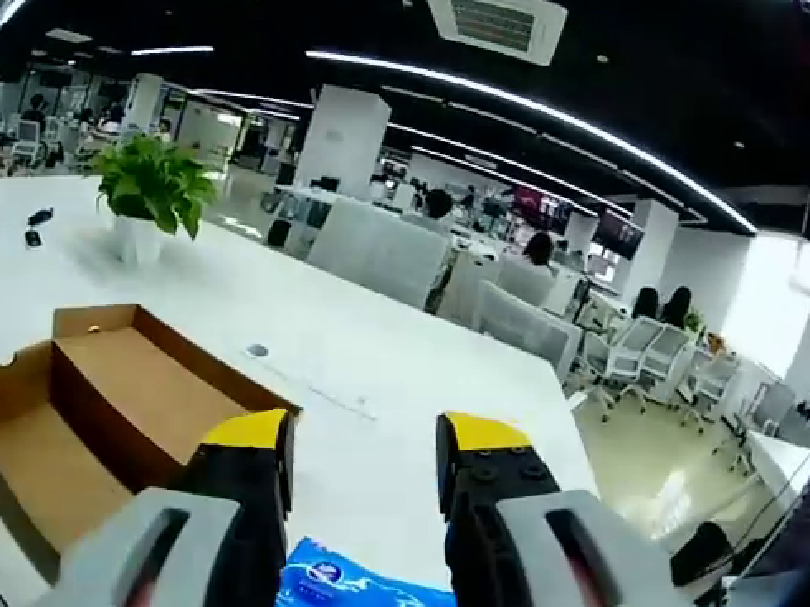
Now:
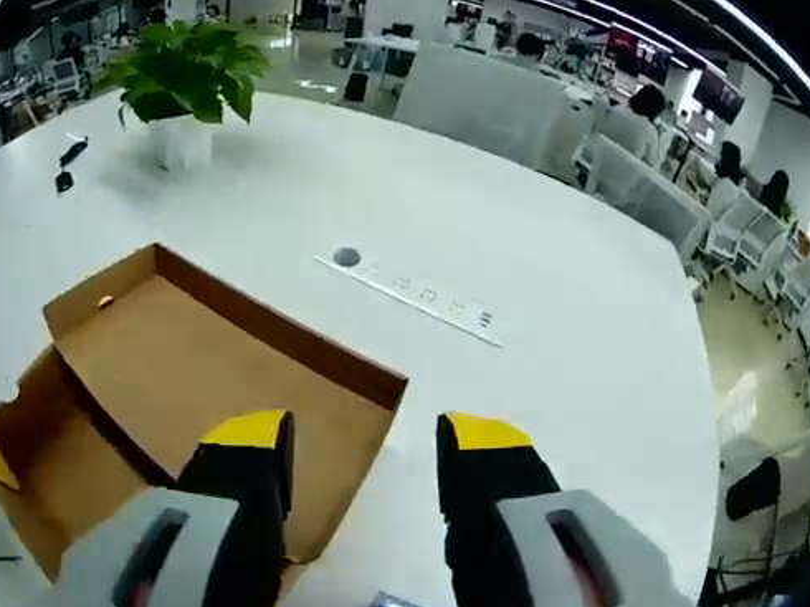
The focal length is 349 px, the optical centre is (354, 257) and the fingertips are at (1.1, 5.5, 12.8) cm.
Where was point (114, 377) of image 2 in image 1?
[109, 380]
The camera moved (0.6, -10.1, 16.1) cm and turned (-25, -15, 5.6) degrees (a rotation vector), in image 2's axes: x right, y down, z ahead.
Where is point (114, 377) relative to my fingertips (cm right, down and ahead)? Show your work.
In image 1: (109, 380)
Lens distortion: too large to triangulate
Depth by eye ≈ 22.9 cm
Right of the camera ≈ -20.1 cm
Down from the camera ≈ 10.1 cm
From the fingertips = (right, down, depth) - fingertips = (-20.1, 10.1, 22.9) - (1.1, 5.5, 12.8) = (-21.2, 4.6, 10.1) cm
Between the fingers? no
